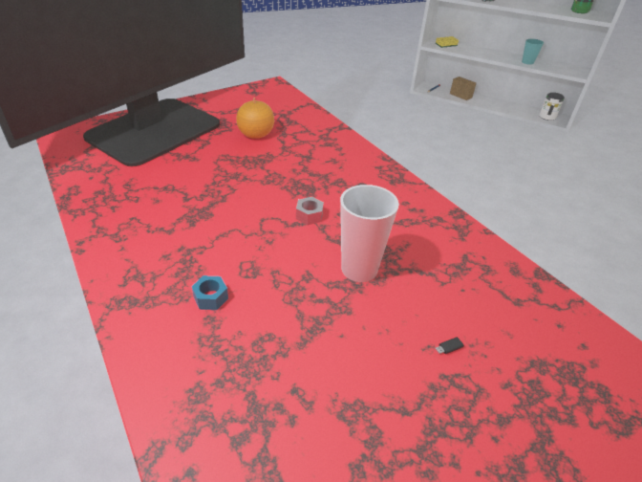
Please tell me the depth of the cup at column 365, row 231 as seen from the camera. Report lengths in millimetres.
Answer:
Estimated at 550 mm.
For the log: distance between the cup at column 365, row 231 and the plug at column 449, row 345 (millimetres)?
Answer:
My estimate is 158 mm.
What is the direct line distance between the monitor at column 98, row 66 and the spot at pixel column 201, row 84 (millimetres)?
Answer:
Looks like 1904 mm.
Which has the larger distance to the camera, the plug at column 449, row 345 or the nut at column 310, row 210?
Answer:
the nut
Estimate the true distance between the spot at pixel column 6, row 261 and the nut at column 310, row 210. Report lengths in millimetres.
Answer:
Straight line: 1265 mm.
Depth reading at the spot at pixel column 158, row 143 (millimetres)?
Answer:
837 mm or so.
